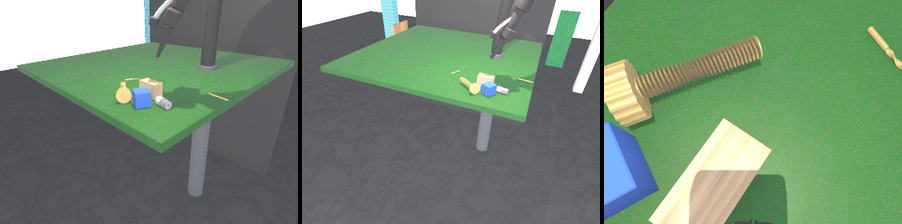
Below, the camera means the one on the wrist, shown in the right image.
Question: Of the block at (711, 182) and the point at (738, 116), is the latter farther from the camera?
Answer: Yep

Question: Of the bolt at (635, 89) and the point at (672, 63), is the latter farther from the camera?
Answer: Yep

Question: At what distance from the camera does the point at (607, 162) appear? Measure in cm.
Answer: Approximately 16.5 centimetres

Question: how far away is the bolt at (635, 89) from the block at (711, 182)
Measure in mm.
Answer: Approximately 91 millimetres

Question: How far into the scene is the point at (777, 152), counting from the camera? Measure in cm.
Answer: Approximately 21.9 centimetres

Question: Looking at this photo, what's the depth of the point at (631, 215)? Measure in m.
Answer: Approximately 0.201 metres

